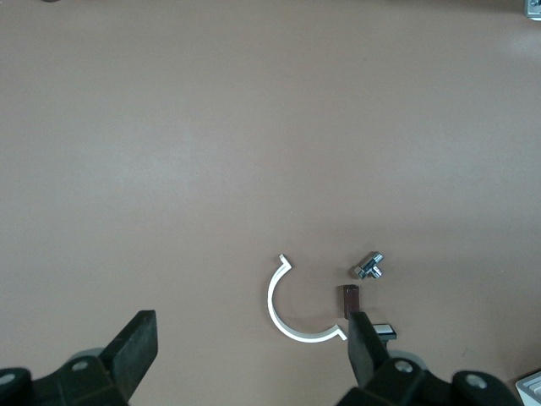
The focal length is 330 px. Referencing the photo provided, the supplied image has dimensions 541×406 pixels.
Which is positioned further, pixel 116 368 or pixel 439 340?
pixel 439 340

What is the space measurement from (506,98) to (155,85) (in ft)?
2.181

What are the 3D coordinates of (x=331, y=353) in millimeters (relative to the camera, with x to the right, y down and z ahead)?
(115, 287, 639)

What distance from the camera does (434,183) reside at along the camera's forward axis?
62.5 cm

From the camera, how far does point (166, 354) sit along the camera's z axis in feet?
2.088

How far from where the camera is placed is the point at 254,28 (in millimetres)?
606

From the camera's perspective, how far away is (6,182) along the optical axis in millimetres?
617

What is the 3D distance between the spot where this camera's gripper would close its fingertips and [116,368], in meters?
0.067

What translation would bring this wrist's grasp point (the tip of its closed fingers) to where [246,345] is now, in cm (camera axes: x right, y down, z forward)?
(-4.2, 20.8, 47.3)

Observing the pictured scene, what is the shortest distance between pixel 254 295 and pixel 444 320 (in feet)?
1.231

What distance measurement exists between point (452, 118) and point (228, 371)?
2.140 ft

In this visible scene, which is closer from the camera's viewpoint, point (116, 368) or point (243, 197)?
point (116, 368)

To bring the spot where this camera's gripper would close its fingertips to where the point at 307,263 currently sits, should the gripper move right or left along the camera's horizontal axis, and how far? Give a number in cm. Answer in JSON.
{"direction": "right", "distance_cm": 7.6}

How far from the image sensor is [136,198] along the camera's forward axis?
0.621 meters

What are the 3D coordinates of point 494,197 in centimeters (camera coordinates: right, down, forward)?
(42.9, -1.8, 62.8)

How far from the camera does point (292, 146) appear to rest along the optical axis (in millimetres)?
619

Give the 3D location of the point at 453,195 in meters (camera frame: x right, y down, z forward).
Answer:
(0.347, -0.021, 0.627)

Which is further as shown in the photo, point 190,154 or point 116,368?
point 190,154

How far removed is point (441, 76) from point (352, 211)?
1.006ft

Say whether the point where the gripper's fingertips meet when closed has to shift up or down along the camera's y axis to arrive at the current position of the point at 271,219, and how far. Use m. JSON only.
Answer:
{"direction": "up", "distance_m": 0.038}

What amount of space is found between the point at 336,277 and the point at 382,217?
145 millimetres

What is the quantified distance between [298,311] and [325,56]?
488 mm

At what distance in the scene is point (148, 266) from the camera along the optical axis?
0.627m

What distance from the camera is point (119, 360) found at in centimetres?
11.7

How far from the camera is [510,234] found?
632 millimetres
